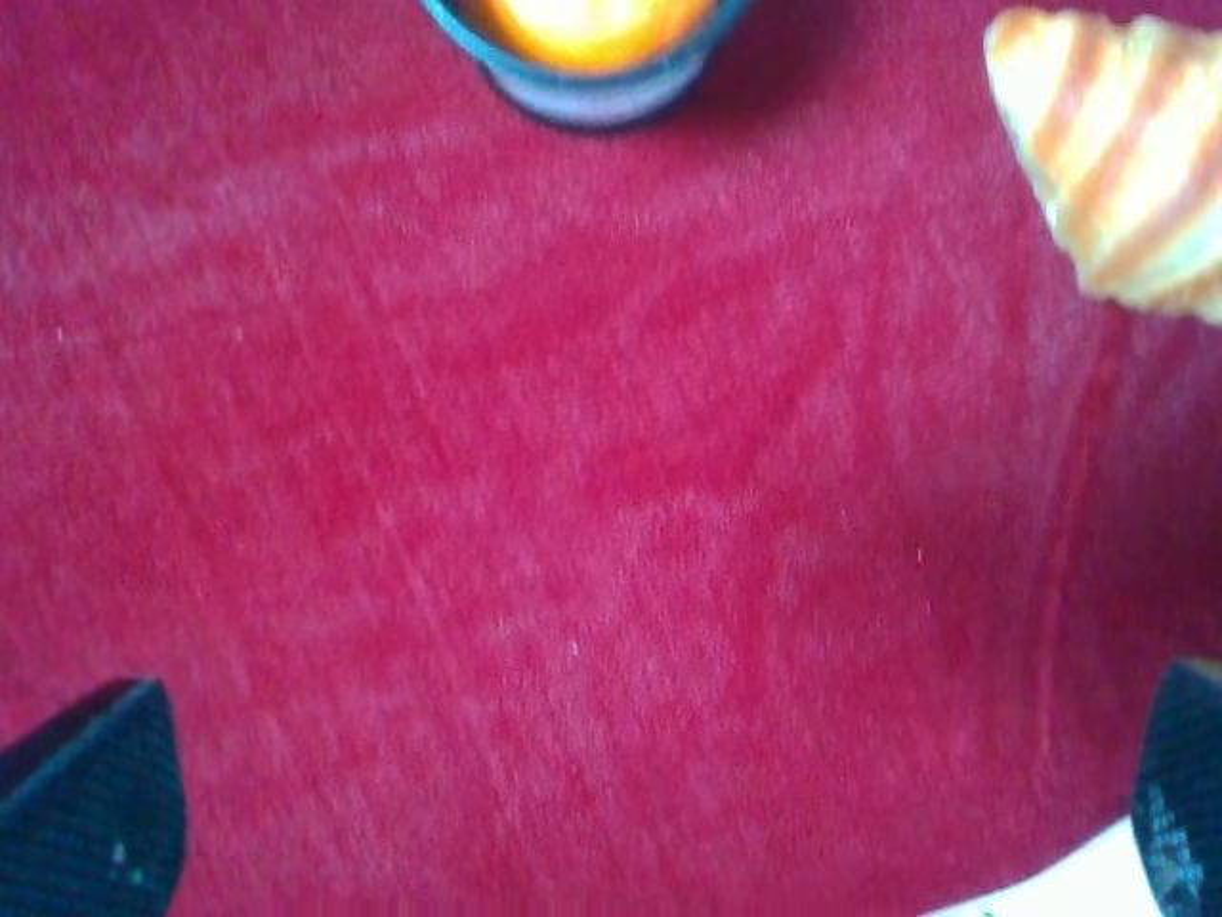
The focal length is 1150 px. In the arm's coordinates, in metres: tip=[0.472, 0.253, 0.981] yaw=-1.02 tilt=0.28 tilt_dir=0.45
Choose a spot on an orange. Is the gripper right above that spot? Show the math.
Orange: at (583, 37)
Going straight down, the gripper lands at: (605, 464)
Offset right in the image: about -0.006 m
Offset up in the image: about 0.120 m
Image right, in the arm's axes = (cos(yaw), sin(yaw)) = (cos(-1.02), sin(-1.02)) = (0.523, -0.852)
Image up, in the arm's axes = (-sin(yaw), cos(yaw)) = (0.852, 0.523)
Move = offset right * image right + offset up * image up = -0.006 * (0.523, -0.852) + 0.120 * (0.852, 0.523) = (0.099, 0.068) m
Target = tip + move = (0.472, 0.253) + (0.099, 0.068) = (0.571, 0.321) m
Length of the move = sqrt(0.099^2 + 0.068^2) = 0.120 m
Lined up (within 0.02 m)? 0.120 >= 0.02, so no
